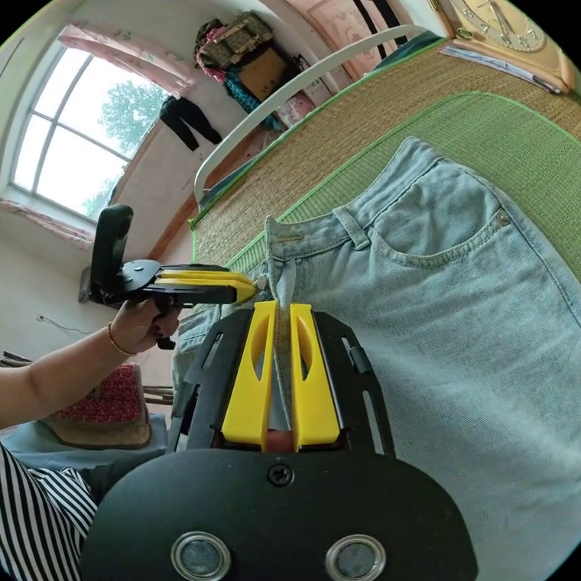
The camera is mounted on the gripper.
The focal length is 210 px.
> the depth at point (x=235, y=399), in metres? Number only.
0.065
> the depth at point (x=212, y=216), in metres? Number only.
0.538
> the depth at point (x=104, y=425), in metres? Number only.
0.608
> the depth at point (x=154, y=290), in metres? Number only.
0.191
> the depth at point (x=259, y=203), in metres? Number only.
0.419
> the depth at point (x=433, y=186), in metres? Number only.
0.174
